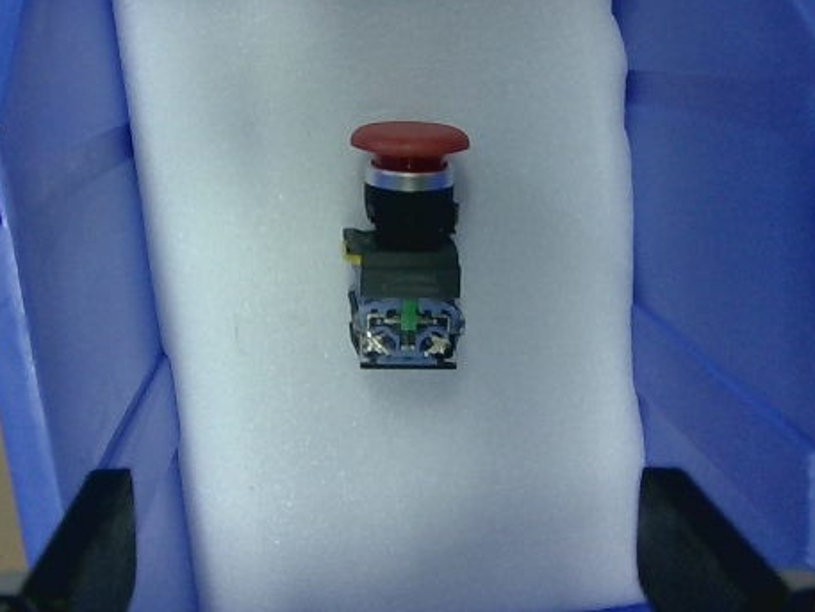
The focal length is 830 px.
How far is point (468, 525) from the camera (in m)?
0.310
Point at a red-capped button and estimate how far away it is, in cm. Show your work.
Position in the image: (405, 147)
Edges: (353, 146), (468, 146)
Span in pixels = 468 - 353 = 115 px
Physical span: about 3.6 cm
Depth = focal length * physical span / span in pixels = 830 * 3.6 / 115 = 26.0 cm
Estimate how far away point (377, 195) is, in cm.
26.2
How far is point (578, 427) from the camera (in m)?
0.306
